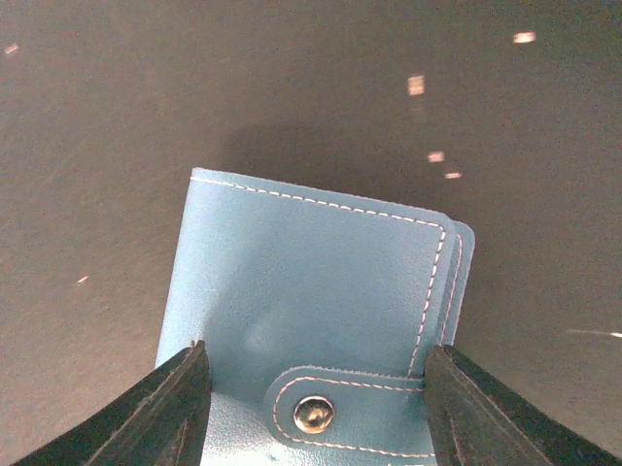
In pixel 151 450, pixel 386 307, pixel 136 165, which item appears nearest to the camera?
pixel 151 450

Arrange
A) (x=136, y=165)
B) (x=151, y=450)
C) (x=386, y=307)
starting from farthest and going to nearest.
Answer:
(x=136, y=165) > (x=386, y=307) > (x=151, y=450)

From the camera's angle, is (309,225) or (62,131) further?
(62,131)

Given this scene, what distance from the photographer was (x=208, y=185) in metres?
0.102

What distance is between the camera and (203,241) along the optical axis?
0.335 ft

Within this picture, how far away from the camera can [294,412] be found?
0.095 meters

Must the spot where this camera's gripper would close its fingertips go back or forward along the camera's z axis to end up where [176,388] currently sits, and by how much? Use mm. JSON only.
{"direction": "back", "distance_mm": 24}

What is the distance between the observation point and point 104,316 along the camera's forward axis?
0.129 meters

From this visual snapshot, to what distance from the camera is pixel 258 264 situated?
0.100m

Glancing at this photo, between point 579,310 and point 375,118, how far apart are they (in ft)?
0.252

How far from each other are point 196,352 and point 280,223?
0.123 ft

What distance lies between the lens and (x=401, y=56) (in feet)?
0.355

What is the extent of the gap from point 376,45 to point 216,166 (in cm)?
6.0

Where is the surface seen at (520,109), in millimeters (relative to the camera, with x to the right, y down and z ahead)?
(58, -34, 103)

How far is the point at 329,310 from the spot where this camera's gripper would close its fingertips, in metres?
0.014

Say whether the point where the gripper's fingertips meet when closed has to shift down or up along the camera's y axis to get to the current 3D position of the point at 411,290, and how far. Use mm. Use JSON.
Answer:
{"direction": "up", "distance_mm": 19}

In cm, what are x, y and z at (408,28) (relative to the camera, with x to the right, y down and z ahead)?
(2.9, -5.9, 10.8)

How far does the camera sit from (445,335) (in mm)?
100

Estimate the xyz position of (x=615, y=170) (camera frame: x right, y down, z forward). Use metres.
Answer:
(0.081, -0.017, 0.099)

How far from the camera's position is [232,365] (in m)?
0.100

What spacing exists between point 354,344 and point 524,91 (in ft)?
0.270

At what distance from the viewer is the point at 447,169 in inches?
4.21

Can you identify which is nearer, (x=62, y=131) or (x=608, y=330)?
(x=608, y=330)

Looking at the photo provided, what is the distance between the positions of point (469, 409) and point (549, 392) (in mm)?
54

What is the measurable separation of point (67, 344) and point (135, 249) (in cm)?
4.3

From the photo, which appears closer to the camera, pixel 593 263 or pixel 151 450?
pixel 151 450

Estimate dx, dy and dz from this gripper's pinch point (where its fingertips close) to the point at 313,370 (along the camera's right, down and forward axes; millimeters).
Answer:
(-1, 1, 0)
